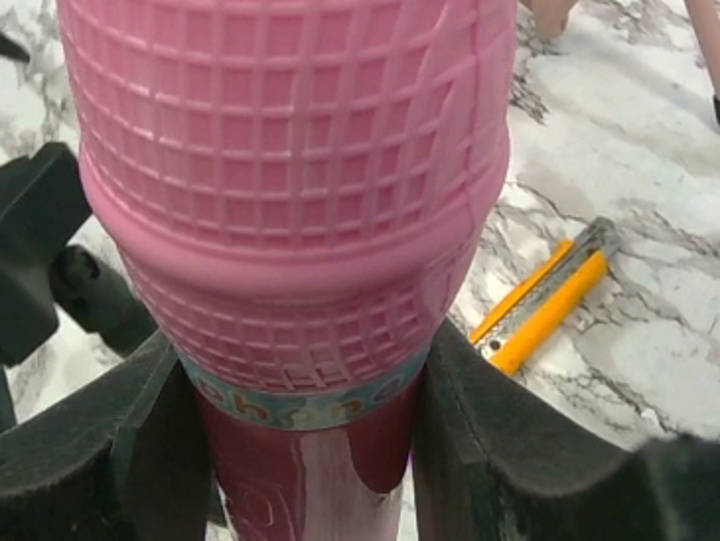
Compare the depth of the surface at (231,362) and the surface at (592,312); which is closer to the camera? The surface at (231,362)
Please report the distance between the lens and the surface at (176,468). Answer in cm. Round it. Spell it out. Ten centimetres
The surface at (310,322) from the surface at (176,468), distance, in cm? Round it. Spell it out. Three centimetres
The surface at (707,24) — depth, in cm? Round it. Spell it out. Thirty-nine centimetres
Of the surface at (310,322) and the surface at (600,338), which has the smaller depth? The surface at (310,322)
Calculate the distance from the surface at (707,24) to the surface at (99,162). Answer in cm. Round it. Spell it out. Thirty-nine centimetres
